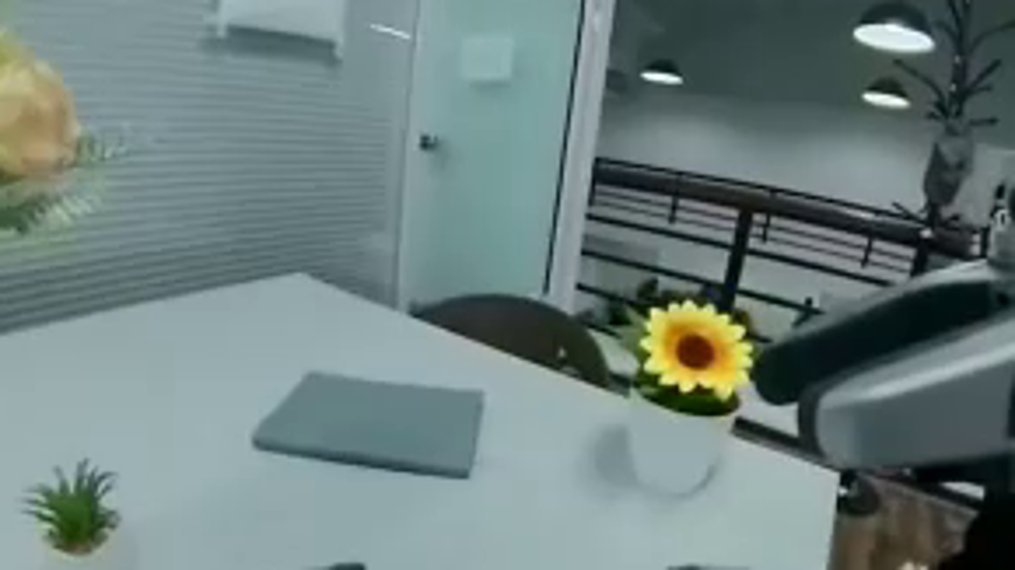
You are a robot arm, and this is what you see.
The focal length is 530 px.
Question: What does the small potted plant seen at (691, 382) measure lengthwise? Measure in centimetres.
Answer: 18.2 centimetres.

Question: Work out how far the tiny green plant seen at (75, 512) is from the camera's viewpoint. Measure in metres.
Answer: 0.267 metres.

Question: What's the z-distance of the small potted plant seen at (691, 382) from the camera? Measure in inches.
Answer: 16.9 inches.

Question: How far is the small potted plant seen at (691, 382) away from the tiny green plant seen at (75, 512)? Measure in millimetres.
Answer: 465 millimetres.

